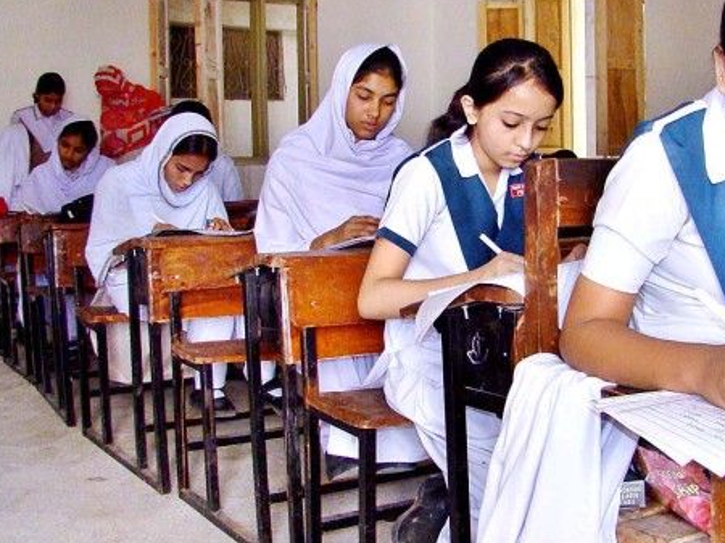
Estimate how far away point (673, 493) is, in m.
1.400
